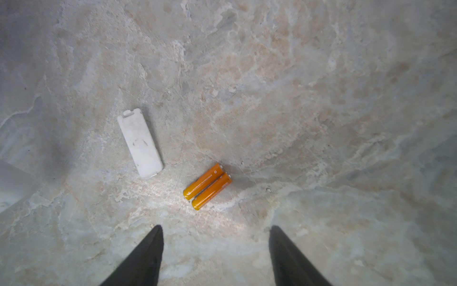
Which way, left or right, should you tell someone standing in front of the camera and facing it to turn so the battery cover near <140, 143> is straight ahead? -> right
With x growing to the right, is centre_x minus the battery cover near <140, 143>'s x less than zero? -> no
